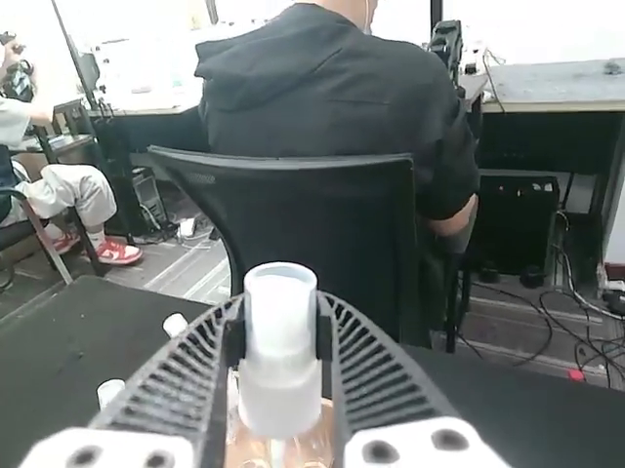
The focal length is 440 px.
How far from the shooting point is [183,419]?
8.1cm

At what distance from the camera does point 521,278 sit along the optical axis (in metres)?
1.508

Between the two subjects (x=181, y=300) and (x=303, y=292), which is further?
(x=181, y=300)

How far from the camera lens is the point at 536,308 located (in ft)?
4.610

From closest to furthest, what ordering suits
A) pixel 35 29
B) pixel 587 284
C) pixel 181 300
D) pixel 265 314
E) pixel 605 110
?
pixel 265 314, pixel 181 300, pixel 605 110, pixel 587 284, pixel 35 29

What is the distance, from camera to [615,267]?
4.695ft

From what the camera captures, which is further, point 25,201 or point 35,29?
point 35,29

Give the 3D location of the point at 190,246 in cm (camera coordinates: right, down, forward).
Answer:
(-57.4, 8.6, 219.8)

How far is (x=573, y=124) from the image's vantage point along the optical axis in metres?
1.320

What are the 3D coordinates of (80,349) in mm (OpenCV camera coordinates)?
(-278, 149, 547)

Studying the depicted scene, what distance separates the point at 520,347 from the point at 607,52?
2.979 ft

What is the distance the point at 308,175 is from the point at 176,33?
1934 mm

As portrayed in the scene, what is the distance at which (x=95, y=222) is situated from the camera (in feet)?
6.718

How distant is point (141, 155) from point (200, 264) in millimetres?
694

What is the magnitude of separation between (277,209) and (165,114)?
1.517 m

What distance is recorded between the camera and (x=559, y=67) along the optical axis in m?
1.396

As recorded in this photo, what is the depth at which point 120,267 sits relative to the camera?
2.128 metres

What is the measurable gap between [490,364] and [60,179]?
1858mm

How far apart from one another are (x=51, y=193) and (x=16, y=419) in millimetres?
1595

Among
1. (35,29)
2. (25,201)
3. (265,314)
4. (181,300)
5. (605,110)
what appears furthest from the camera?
(35,29)

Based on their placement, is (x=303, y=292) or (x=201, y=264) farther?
(x=201, y=264)

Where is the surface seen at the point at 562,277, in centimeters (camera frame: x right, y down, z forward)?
(86.6, 16.4, 150.6)

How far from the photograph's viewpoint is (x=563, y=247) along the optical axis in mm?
1635
